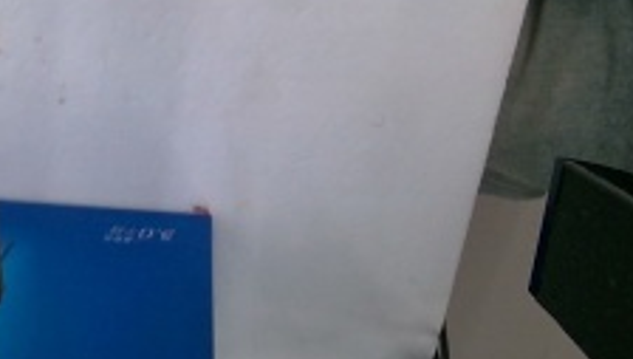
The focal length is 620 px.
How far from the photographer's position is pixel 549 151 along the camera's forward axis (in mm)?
475

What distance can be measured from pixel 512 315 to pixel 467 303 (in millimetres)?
94

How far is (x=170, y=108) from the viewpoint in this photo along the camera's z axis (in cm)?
30.5

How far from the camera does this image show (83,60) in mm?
288

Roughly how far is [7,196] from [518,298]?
3.489 ft

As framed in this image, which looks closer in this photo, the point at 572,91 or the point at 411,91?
the point at 411,91

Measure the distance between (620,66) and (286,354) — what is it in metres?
0.296

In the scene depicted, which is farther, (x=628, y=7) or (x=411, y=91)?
(x=628, y=7)

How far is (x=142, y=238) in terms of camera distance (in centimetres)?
29.2

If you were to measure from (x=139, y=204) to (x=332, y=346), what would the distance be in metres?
0.148

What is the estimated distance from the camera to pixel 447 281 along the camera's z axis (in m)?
0.374

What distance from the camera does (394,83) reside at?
1.053 feet

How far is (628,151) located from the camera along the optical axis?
1.554 ft

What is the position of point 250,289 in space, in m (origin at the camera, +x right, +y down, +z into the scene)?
(-0.039, 0.064, 0.355)

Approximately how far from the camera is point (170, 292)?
25.2cm

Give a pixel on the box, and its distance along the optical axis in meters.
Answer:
(94, 312), 0.228 meters

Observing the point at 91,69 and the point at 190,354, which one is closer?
the point at 190,354

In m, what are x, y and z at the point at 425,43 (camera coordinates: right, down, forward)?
(0.052, -0.067, 0.316)
